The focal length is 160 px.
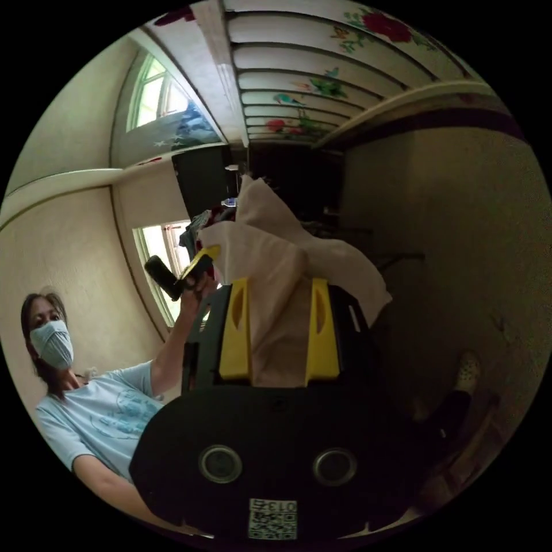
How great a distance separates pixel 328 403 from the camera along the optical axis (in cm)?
4.4

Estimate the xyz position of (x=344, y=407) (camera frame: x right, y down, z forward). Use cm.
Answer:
(2.4, 4.3, 4.2)

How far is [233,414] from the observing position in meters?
0.042

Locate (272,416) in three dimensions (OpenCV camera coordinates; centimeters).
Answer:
(-0.1, 4.3, 4.1)

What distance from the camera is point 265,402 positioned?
0.045 meters

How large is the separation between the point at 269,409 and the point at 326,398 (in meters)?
0.020

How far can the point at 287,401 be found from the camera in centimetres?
4.6

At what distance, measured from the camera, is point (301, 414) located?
0.137ft

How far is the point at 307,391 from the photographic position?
0.158ft

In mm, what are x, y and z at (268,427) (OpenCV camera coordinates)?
(-2, 46, 39)

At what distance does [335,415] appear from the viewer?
4.1cm

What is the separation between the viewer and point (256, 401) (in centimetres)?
4.5

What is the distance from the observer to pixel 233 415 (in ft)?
0.136
